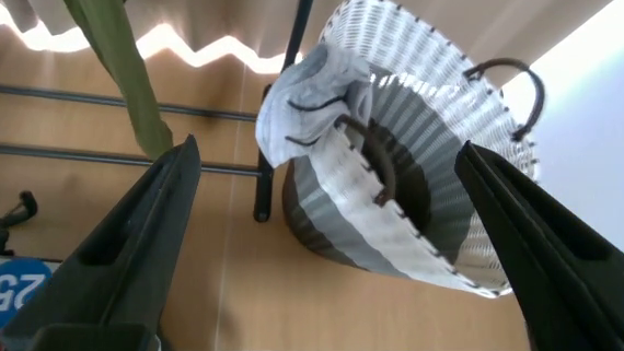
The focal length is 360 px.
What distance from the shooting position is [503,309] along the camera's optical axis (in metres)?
0.947

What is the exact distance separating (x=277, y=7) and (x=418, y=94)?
39.0 centimetres

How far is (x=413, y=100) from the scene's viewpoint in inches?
30.91

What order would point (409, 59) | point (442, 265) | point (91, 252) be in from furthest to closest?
point (409, 59) → point (442, 265) → point (91, 252)

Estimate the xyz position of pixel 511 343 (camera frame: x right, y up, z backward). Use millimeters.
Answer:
(514, -433, -915)

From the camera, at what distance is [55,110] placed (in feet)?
2.663

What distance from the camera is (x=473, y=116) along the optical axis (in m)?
0.676

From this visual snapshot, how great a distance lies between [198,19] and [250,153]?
1.176 feet

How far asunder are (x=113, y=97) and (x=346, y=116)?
67.6 cm

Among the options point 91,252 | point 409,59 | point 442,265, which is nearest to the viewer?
point 91,252

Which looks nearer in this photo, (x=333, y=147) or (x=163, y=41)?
(x=333, y=147)

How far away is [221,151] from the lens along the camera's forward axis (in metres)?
0.905

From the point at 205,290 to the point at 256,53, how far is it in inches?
24.89

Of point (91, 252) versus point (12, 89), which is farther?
point (12, 89)

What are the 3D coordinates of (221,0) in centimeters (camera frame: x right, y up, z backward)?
(-21.0, 41.0, -81.6)

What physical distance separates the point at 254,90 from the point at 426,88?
467 millimetres

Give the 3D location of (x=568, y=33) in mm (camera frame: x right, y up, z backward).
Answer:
(643, 356, -879)

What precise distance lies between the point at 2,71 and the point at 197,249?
2.039 feet

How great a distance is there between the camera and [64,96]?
821 millimetres

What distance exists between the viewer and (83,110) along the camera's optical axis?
32.62 inches

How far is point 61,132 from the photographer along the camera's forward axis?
80.3 centimetres

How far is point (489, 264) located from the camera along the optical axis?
1.864 feet

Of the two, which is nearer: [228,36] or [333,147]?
[333,147]
